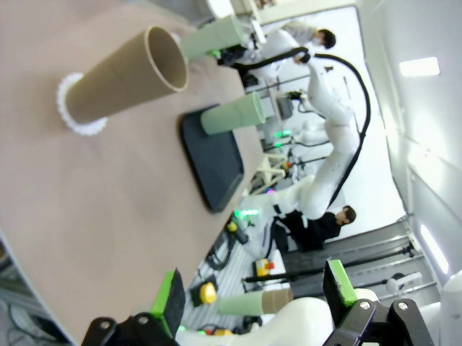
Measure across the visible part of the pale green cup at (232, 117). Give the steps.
Physical size ≈ 7.1 cm
Edge pixels: (228, 102), (235, 128)
Apparent size = √((235 - 228)² + (128 - 102)²) = 27 px
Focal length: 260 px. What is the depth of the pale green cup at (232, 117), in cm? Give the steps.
Depth = focal length × physical size / apparent size = 260 × 7.1 / 27 = 68.4 cm
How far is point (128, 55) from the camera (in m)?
0.24
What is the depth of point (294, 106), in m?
2.95
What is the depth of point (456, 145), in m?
2.16
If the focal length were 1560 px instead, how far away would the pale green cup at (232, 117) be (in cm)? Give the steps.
Depth = focal length × physical size / apparent size = 1560 × 7.1 / 27 = 410.2 cm
